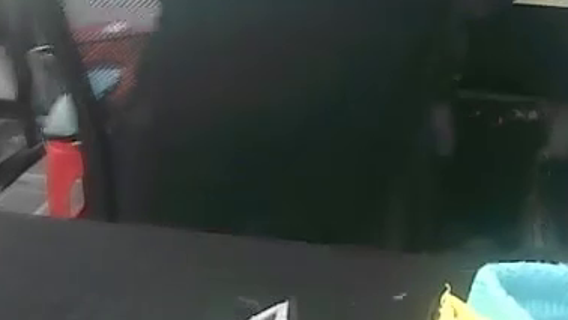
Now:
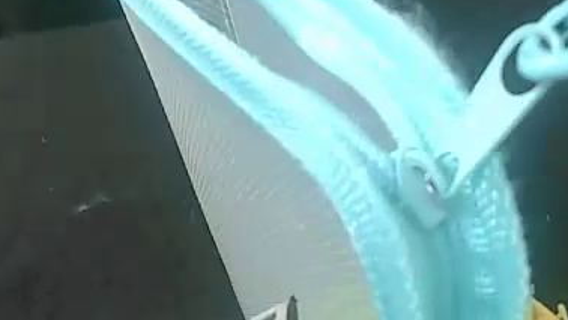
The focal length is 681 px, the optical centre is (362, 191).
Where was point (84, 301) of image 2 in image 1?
out of view
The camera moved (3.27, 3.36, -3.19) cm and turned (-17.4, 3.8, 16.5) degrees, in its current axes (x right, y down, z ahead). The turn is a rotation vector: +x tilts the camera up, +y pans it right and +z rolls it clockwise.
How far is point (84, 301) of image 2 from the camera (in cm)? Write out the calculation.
Match in image 1: out of view, so can't triangulate
Depth ≈ 36.4 cm
